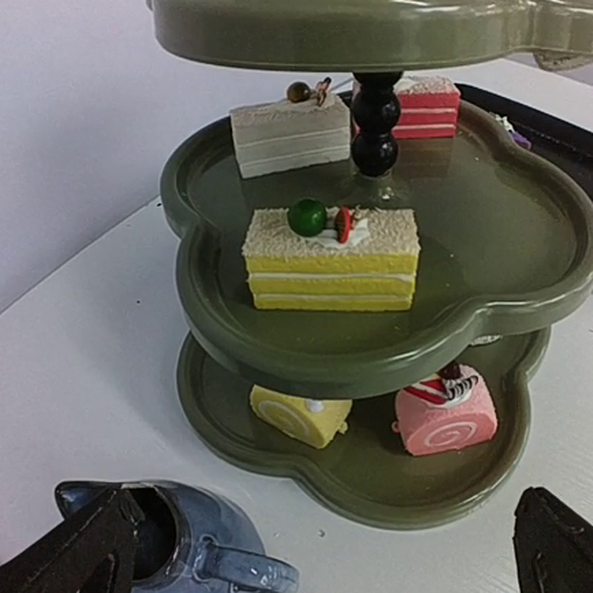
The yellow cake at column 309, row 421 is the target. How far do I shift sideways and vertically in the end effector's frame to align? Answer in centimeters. left 1.1cm and down 9.6cm
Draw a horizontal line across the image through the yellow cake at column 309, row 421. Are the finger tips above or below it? below
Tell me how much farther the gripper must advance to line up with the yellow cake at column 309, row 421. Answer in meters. 0.139m
